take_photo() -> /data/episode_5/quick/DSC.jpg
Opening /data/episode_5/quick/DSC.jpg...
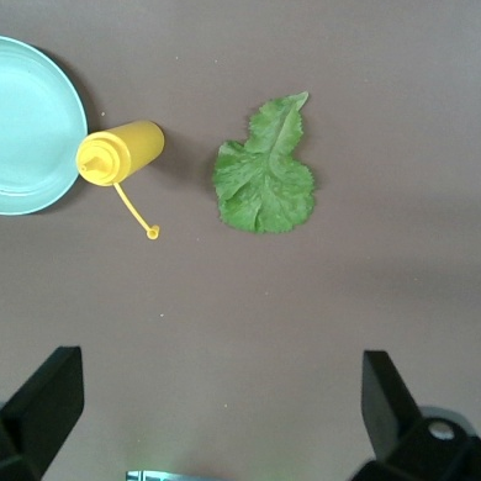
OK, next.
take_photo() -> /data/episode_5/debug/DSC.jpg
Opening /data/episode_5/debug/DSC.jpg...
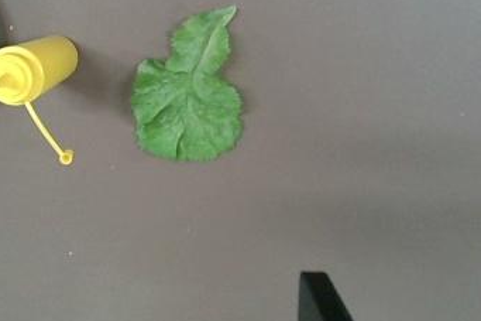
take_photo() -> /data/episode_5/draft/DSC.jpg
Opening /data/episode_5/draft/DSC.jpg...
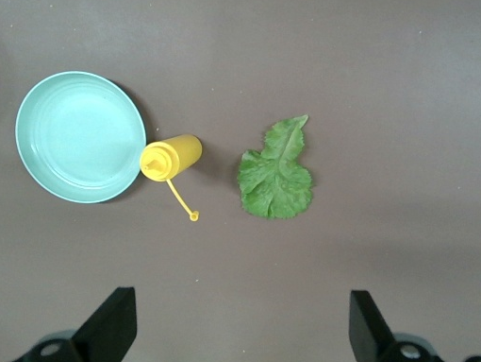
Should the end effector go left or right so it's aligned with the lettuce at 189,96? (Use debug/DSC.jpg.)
right
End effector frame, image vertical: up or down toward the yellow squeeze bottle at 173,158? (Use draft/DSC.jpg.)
up
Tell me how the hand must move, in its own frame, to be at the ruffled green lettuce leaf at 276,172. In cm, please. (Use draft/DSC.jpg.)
right 2.5 centimetres, up 0.2 centimetres and forward 40.0 centimetres
